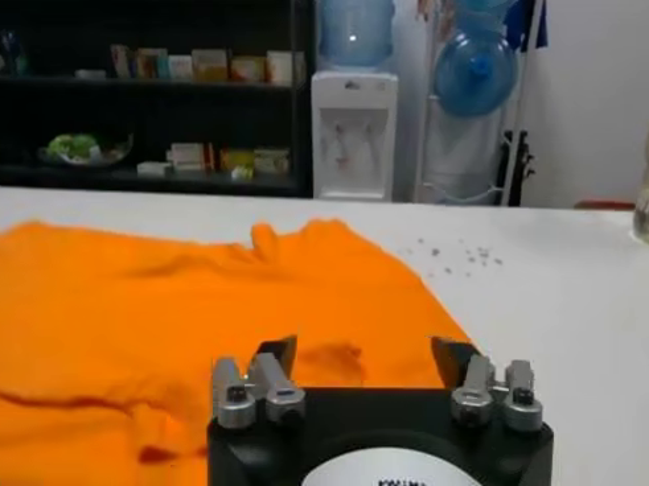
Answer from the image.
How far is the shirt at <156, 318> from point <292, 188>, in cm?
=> approx 138.7 cm
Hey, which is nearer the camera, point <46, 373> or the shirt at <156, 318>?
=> point <46, 373>
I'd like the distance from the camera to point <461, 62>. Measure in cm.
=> Roughly 133.7 cm from the viewpoint.
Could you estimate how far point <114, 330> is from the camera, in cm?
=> 36.6 cm or so.
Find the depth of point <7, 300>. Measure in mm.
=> Its depth is about 411 mm.
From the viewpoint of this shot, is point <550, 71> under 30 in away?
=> No.
